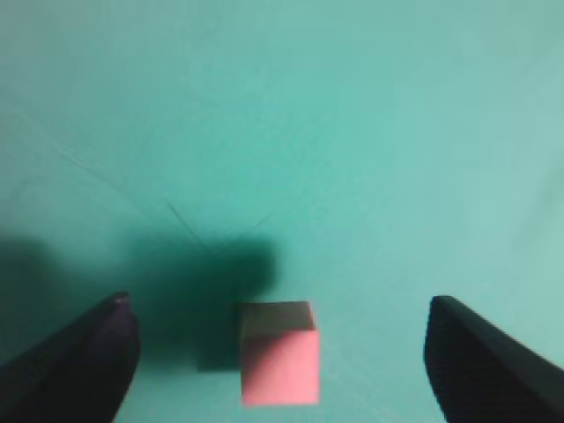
Q: What's the depth of the spot at pixel 131,19 in this frame? Measure in metres. Use a full sentence.
A: From where the picture was taken, the spot at pixel 131,19 is about 0.181 m away.
Q: Report the depth value at the spot at pixel 3,244. Measure in metres. Use a full sentence.
A: Measured from the camera, the spot at pixel 3,244 is 0.188 m away.
Q: What's the camera depth reading for the spot at pixel 236,334? Measure in metres. Use a full sentence.
A: The estimated depth of the spot at pixel 236,334 from the camera is 0.204 m.
Q: What's the as-the-crow-flies distance from the spot at pixel 448,47 to the spot at pixel 3,244? Measure in metres. Use a full sentence.
A: Measured point to point, the spot at pixel 448,47 and the spot at pixel 3,244 are 0.213 m apart.
Q: From this vantage point, how far off is the spot at pixel 448,47? Measure in metres. Use a full sentence.
A: Seen from the camera, the spot at pixel 448,47 lies at a depth of 0.194 m.
